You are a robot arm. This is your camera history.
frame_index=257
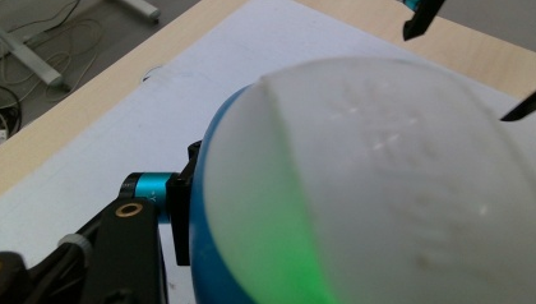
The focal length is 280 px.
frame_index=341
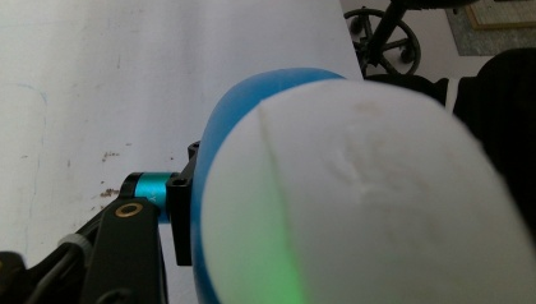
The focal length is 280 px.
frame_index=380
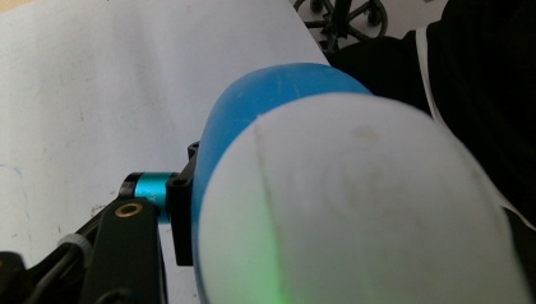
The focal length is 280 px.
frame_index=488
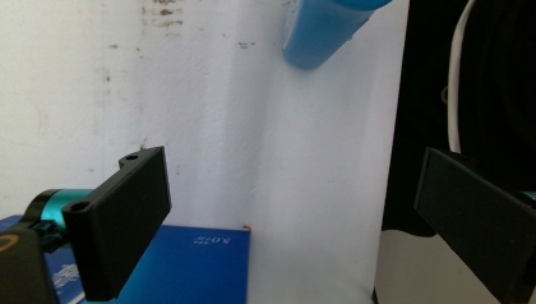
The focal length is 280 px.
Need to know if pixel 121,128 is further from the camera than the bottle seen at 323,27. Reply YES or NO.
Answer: YES
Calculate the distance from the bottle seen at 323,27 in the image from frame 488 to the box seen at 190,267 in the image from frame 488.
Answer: ~19.4 centimeters
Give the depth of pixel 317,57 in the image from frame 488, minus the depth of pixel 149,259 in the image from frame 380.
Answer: 16.5 centimeters
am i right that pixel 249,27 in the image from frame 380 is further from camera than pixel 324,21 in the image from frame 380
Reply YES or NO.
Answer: NO
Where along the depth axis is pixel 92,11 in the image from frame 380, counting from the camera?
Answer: ~31.1 centimeters
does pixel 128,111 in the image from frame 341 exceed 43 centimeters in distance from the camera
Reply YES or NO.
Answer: NO
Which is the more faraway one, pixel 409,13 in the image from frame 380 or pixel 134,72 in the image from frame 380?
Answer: pixel 409,13 in the image from frame 380
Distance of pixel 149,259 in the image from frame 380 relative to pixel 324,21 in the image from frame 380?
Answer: ~101.7 centimeters
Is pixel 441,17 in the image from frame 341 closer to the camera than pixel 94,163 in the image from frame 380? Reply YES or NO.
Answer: NO
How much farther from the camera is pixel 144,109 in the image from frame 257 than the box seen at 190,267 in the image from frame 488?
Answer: 13.6 centimeters
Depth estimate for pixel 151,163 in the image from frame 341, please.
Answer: ~23.9 centimeters
